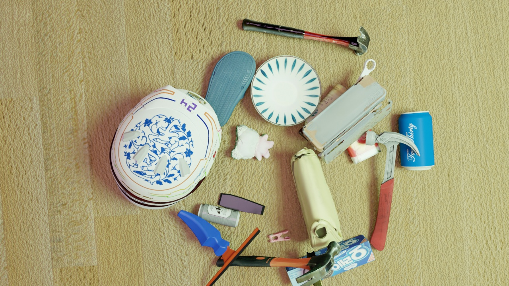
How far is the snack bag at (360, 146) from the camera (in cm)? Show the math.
Edges: (353, 163), (375, 143)
Real span across the view ≈ 7.8 cm
Span in pixels = √((375 - 353)² + (163 - 143)²) = 30 px
Focal length ≈ 360 px
Distance = focal length × real span / span in pixels = 360 × 7.8 / 30 = 93.6 cm
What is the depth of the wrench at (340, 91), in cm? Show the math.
Edges: (313, 114), (375, 62)
Real span across the view ≈ 20.7 cm
Span in pixels = √((375 - 313)² + (114 - 62)²) = 81 px
Distance = focal length × real span / span in pixels = 360 × 20.7 / 81 = 92.0 cm
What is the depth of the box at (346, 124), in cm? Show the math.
Edges: (313, 146), (384, 88)
Real span across the view ≈ 22.6 cm
Span in pixels = √((384 - 313)² + (146 - 88)²) = 92 px
Distance = focal length × real span / span in pixels = 360 × 22.6 / 92 = 88.4 cm
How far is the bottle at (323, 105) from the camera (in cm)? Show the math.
Edges: (341, 84), (302, 135)
Real span across the view ≈ 16.8 cm
Span in pixels = √((341 - 302)² + (135 - 84)²) = 64 px
Distance = focal length × real span / span in pixels = 360 × 16.8 / 64 = 94.5 cm
